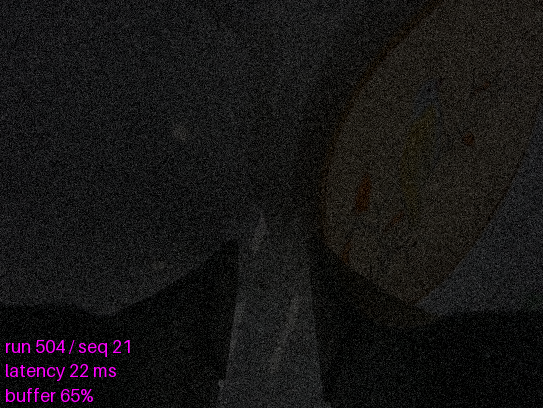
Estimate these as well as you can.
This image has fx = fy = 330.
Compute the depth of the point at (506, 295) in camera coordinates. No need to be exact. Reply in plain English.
Looks like 52 cm.
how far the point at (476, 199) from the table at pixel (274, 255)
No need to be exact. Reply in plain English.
The distance is about 17 cm.
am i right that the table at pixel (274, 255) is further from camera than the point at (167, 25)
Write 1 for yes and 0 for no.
1
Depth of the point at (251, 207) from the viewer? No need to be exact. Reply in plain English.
Somewhere near 15 cm.
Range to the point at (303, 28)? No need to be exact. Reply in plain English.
Close to 13 cm.
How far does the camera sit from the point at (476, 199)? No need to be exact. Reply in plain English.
I'd estimate 25 cm.
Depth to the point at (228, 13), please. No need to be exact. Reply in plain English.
Its depth is about 11 cm.
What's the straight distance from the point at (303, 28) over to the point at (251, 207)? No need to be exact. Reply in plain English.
Close to 8 cm.
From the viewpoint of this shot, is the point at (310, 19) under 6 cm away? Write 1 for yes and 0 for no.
0
